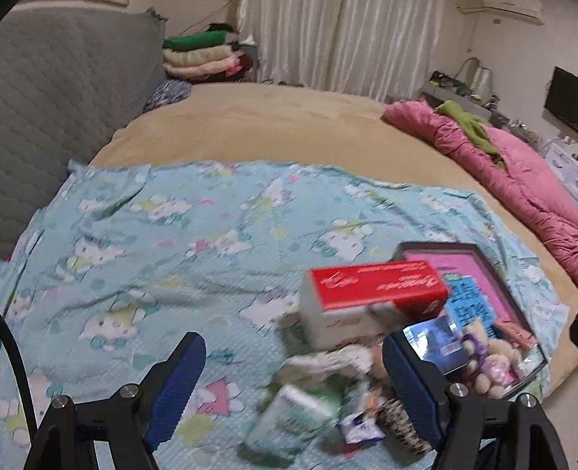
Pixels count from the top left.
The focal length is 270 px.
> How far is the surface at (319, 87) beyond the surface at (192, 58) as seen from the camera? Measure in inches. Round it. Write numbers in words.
Forty-six inches
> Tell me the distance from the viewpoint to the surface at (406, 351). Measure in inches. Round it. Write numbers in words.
Four inches
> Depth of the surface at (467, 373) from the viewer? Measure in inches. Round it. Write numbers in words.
Ten inches
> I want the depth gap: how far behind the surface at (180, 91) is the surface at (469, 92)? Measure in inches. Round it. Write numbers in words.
Forty-four inches
